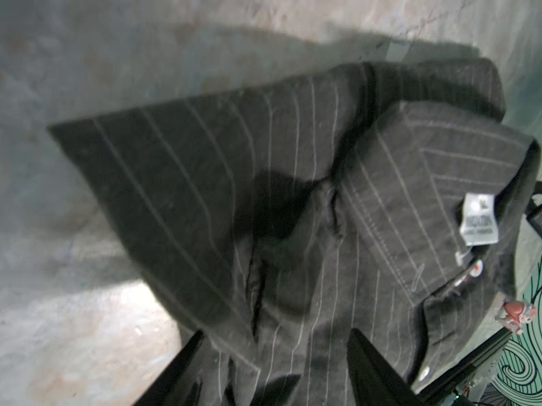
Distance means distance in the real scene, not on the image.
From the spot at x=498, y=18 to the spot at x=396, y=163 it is 17.8 centimetres.
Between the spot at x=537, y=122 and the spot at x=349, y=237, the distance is 31.5 centimetres.
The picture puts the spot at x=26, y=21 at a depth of 7.2 centimetres.
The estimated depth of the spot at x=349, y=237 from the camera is 11.8 centimetres.
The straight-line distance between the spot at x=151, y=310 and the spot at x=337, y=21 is 16.2 centimetres.
